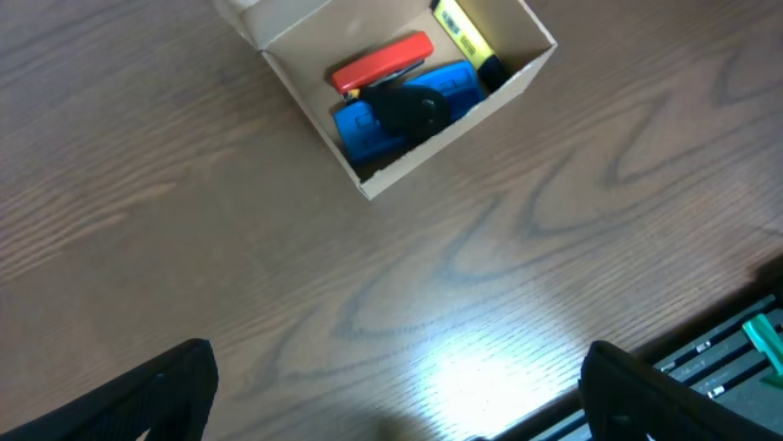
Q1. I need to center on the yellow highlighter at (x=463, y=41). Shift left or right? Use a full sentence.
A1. In this image, the yellow highlighter at (x=463, y=41) sits on the gripper's right.

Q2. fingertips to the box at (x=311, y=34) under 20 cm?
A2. No

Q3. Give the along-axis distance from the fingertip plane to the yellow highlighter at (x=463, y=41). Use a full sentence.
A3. Counting only the direction the gripper points, the yellow highlighter at (x=463, y=41) is ahead of the jaw tips by 36.2 cm.

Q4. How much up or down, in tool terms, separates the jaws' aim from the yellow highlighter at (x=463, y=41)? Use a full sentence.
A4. In the wrist camera image, the vertical offset of the yellow highlighter at (x=463, y=41) from the gripper's pointing line is 6.0 cm up.

